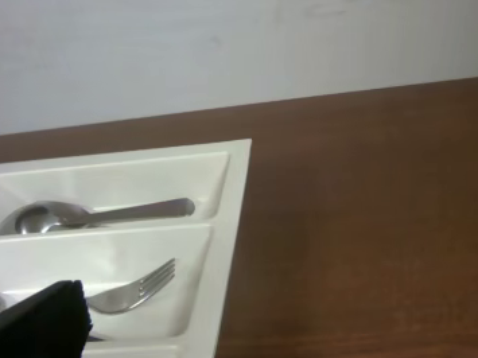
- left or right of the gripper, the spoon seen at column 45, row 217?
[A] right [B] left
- [B] left
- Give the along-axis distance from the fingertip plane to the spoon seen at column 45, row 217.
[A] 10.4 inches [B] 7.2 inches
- [A] 10.4 inches
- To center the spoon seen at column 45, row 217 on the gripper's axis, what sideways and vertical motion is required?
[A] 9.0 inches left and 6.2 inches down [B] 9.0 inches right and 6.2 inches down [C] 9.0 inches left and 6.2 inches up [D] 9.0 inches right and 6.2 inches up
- [A] 9.0 inches left and 6.2 inches down
